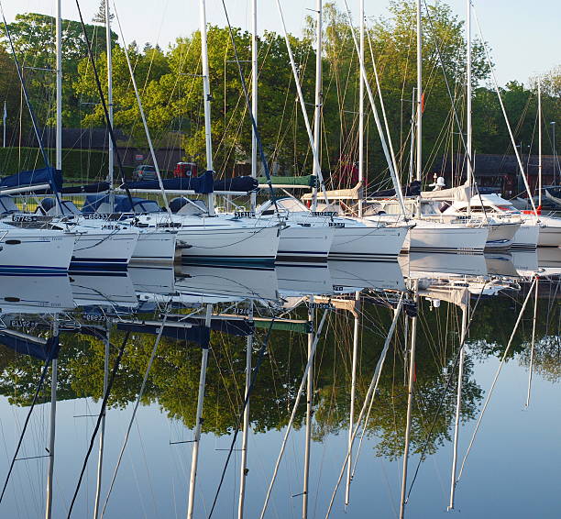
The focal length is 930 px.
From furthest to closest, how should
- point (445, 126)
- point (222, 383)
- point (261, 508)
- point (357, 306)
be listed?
point (445, 126) → point (357, 306) → point (222, 383) → point (261, 508)

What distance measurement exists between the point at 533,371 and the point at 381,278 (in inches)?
519

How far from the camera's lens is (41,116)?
5825 centimetres

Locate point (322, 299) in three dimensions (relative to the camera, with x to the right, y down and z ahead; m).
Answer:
(0.95, 0.91, 21.27)

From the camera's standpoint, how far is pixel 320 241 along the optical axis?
105 feet

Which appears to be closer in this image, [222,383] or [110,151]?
[222,383]

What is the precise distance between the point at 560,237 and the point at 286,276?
2422 cm

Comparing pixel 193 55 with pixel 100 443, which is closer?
pixel 100 443

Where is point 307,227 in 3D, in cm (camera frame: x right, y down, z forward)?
(93, -108, 3197)

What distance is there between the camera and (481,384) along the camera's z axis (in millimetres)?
12789

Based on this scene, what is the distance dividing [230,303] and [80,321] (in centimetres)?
408

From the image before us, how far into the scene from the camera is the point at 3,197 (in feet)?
95.0

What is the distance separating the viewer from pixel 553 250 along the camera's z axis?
152ft

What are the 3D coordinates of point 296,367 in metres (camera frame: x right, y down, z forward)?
(0.23, 1.56, 13.46)

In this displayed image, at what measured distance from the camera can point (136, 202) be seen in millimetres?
33469

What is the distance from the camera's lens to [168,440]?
9.52 meters

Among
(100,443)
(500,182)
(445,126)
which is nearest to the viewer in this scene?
(100,443)

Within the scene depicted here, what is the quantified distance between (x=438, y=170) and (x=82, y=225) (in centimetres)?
4699

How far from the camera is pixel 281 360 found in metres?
13.8

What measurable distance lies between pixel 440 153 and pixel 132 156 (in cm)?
2414

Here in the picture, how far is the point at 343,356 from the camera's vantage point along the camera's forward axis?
1423cm

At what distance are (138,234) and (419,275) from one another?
8.62 metres

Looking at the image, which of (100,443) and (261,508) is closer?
(261,508)
